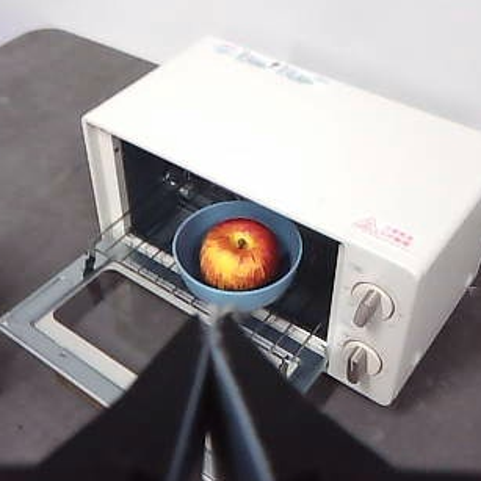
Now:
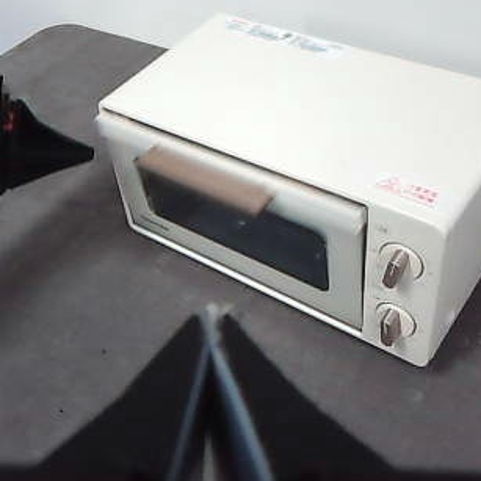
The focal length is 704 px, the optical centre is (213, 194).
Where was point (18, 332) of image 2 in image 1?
out of view
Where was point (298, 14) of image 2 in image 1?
[286, 42]
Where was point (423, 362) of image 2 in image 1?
[387, 401]
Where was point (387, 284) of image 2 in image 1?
[357, 322]
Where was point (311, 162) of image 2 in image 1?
[291, 196]
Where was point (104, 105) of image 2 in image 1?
[88, 120]
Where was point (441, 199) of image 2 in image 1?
[416, 243]
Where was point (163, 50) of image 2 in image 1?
[153, 66]
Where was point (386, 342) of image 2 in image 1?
[351, 379]
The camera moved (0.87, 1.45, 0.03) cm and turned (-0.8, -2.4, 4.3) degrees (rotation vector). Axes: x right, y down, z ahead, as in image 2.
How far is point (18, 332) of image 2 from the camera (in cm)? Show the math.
Same point in image 1: out of view, so can't triangulate
Depth ≈ 74.7 cm
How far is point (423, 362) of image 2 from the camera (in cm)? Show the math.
Same point in image 1: (387, 401)
Lens distortion: small
Without the rotation = (387, 401) rotated by (0.8, 2.4, -4.3) degrees = (433, 378)
Parallax in y = 378 - 362 = 16 px
Pixels from centre = 378 - 194 = 184 px
Depth = (focal length * move down - pixels from centre * move ahead) / parallax = (704 * 1.45 - 184 * 0.03) / 16 = (1020.8 - 5.52) / 16 = 1015.28 / 16 = 63.5 cm
